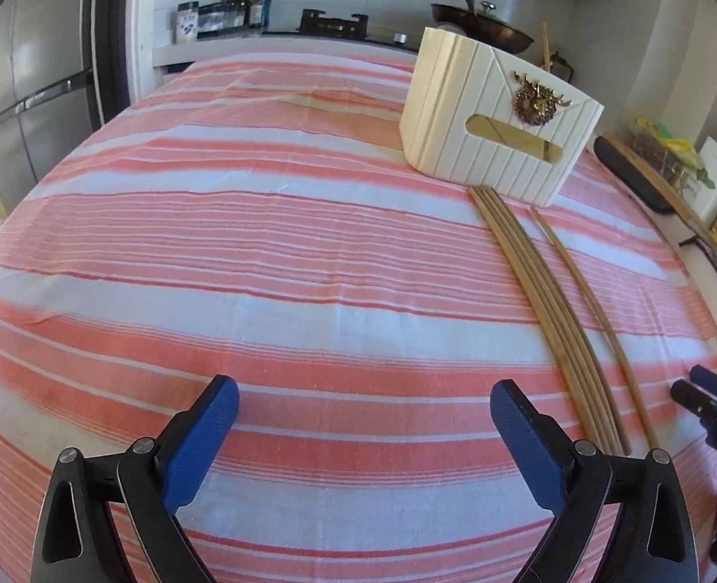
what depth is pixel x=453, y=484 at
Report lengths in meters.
Pixel x=453, y=484 has a depth from the camera of 0.100 meters.
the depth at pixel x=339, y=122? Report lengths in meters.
The camera is separated from pixel x=339, y=122 by 0.284 meters.
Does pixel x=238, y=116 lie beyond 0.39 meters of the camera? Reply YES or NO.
NO.
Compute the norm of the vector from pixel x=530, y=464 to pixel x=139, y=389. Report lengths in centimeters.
The real-world distance between pixel x=530, y=464 and pixel x=139, y=389 is approximately 14.5 centimeters.
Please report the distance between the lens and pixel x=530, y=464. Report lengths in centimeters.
Pixel x=530, y=464 has a depth from the camera of 7.1 centimeters.
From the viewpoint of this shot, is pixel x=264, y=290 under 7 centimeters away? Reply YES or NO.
NO.
